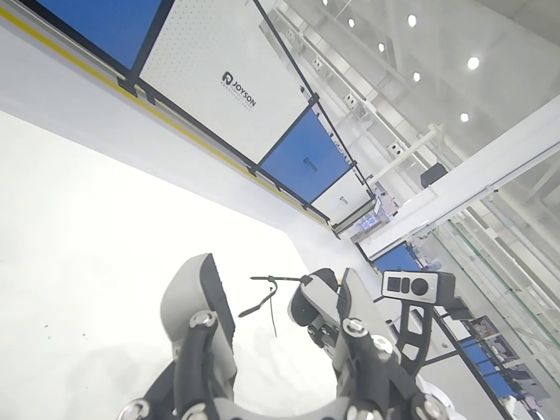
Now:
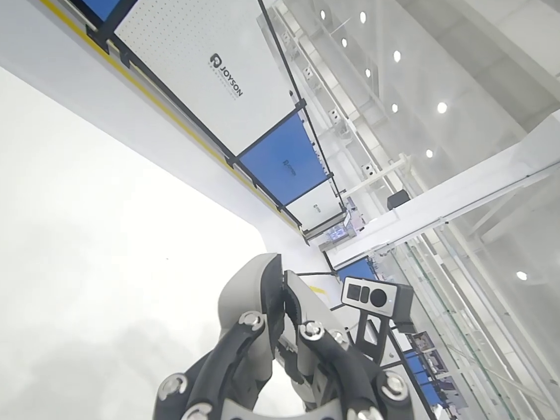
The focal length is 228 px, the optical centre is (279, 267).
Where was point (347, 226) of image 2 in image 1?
[379, 213]
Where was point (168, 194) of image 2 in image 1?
[203, 215]
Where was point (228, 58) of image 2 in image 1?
[238, 72]
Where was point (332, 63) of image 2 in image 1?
[340, 48]
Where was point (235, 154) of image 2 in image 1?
[256, 162]
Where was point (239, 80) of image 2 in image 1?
[251, 91]
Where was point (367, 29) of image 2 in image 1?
[375, 1]
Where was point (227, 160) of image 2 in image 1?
[249, 169]
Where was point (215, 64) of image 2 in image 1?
[227, 81]
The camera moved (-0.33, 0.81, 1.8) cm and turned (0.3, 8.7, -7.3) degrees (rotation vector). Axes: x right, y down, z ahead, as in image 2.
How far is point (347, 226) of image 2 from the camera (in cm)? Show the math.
Match in image 1: (379, 213)
Lens distortion: small
Corrected for the turn = (379, 213) rotated by (-0.3, -8.7, 7.3) degrees = (346, 227)
Shift in x = 346 - 347 = -1 px, too small to triangulate
Estimated depth ≈ 350.0 cm
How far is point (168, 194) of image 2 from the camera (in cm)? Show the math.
Match in image 1: (203, 215)
Lens distortion: small
Corrected for the turn = (203, 215) rotated by (-0.3, -8.7, 7.3) degrees = (170, 201)
Shift in y = 201 - 194 = 7 px, too small to triangulate
Estimated depth ≈ 42.7 cm
